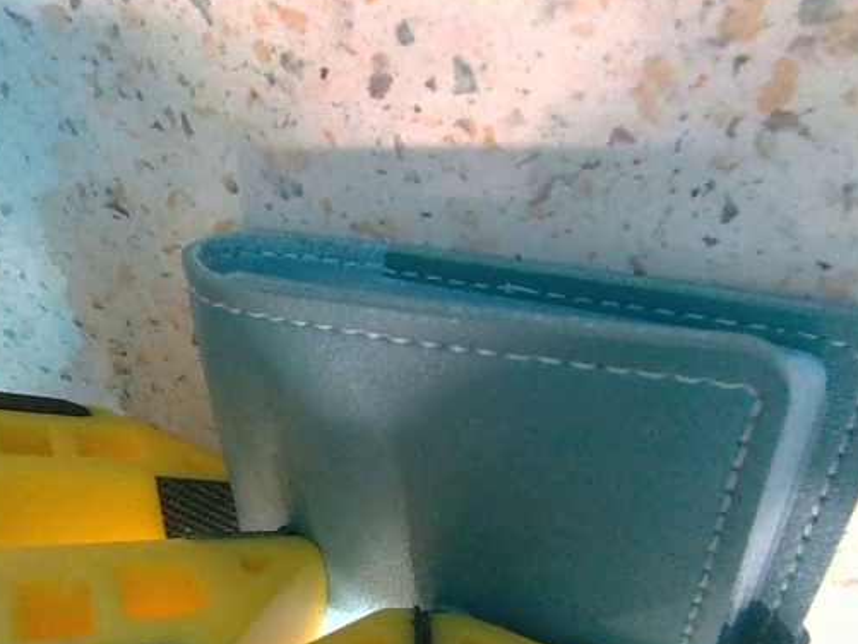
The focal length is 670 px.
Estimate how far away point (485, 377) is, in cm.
6.9
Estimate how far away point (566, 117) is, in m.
0.070
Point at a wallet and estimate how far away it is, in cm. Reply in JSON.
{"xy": [613, 466], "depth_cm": 7.0}
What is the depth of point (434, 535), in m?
0.084
